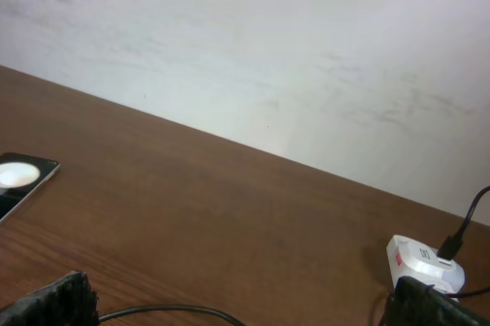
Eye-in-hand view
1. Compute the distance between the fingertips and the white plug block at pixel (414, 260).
30.9 cm
